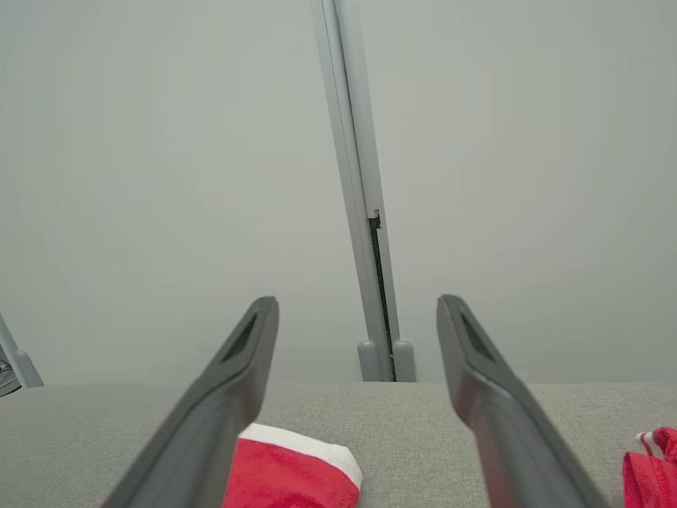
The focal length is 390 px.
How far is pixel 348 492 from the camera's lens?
0.884ft

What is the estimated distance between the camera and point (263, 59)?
0.667m

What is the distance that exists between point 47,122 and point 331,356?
29.63 inches

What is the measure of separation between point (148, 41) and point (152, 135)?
0.160m

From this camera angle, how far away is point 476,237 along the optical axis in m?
0.661

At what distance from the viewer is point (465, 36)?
0.578 meters

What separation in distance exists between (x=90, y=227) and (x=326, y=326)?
0.564 meters

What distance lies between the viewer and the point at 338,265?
2.451 ft

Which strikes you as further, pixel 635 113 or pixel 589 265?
pixel 589 265

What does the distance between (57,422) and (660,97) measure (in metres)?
0.905

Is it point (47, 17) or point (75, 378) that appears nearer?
point (47, 17)

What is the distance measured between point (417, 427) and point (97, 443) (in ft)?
1.117

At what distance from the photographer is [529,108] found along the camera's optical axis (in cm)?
58.4

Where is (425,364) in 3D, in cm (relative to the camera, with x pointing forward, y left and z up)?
(76.3, -17.1, -22.0)

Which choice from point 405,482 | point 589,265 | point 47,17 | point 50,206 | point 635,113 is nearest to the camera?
point 405,482

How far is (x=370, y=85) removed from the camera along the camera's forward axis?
0.634m

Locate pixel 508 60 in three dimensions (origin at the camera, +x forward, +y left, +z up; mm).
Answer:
(572, -246, 280)

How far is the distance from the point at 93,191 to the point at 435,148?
0.702m

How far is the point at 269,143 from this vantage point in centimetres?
70.9

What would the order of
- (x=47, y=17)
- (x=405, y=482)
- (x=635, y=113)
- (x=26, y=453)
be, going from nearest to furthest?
(x=405, y=482) < (x=26, y=453) < (x=635, y=113) < (x=47, y=17)

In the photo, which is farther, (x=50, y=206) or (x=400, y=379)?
(x=50, y=206)

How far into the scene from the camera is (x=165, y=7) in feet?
2.241

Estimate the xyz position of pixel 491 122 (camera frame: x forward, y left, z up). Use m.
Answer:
(0.603, -0.233, 0.200)
